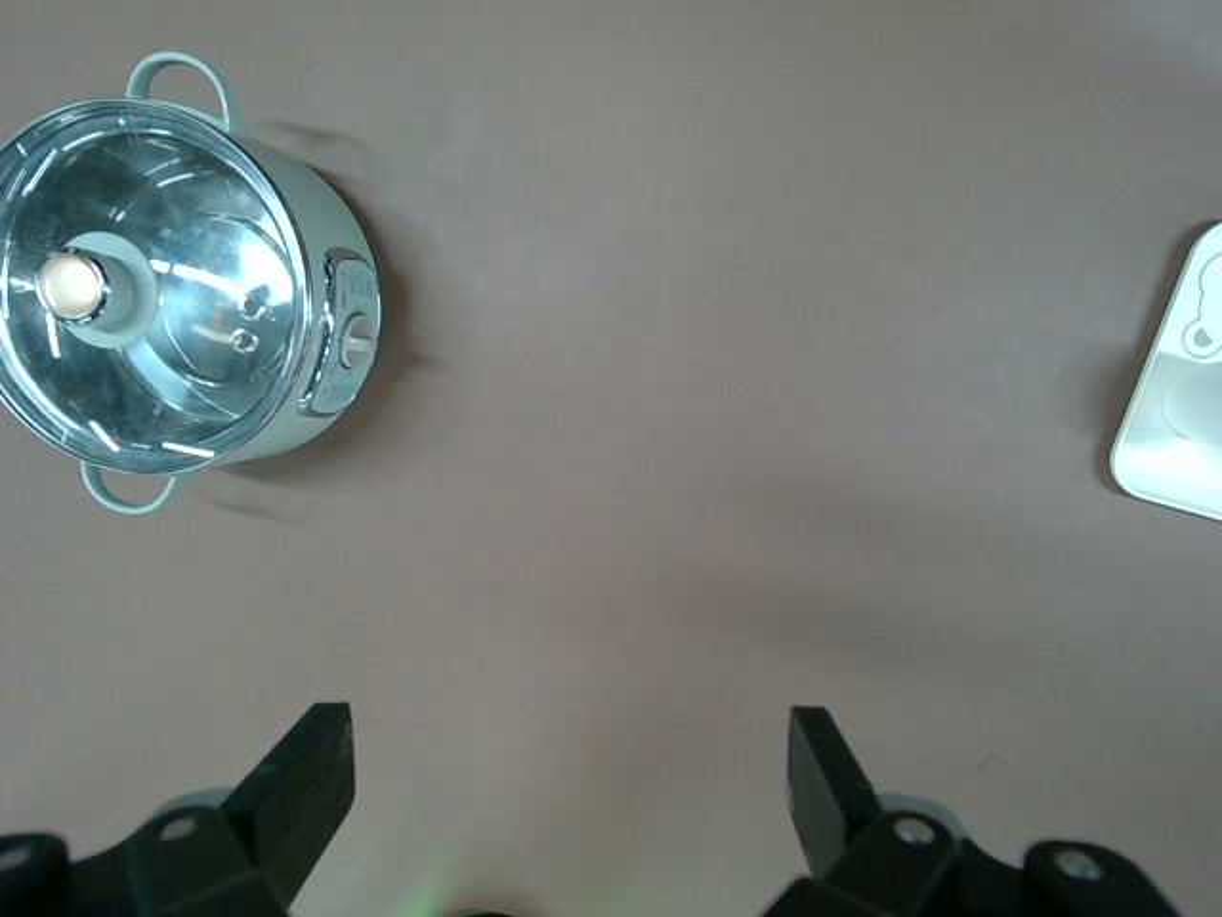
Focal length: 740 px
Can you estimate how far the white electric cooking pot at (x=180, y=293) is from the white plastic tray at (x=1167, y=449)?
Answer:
The distance is about 77.6 cm.
